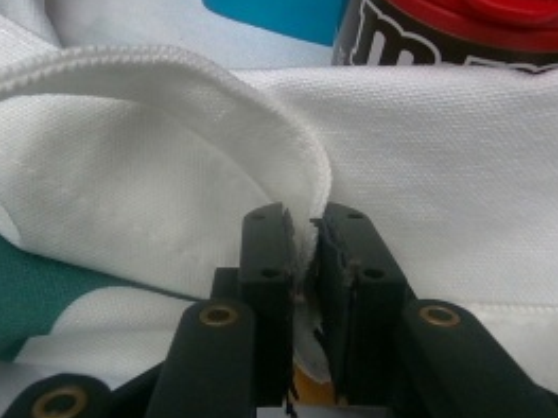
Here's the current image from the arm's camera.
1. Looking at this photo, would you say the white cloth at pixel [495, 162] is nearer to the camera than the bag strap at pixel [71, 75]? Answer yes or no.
No
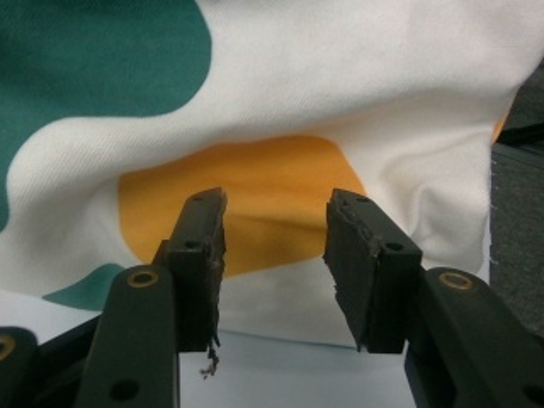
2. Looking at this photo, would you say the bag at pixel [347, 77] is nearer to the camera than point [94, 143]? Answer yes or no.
No
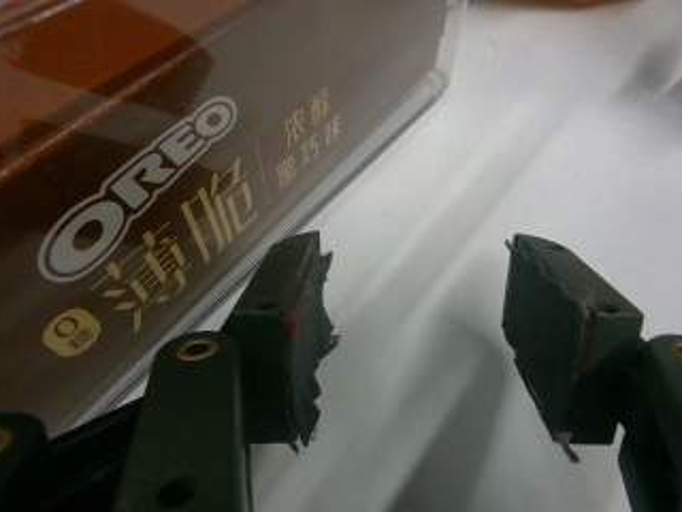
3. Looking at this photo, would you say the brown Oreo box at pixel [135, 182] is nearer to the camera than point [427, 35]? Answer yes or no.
Yes
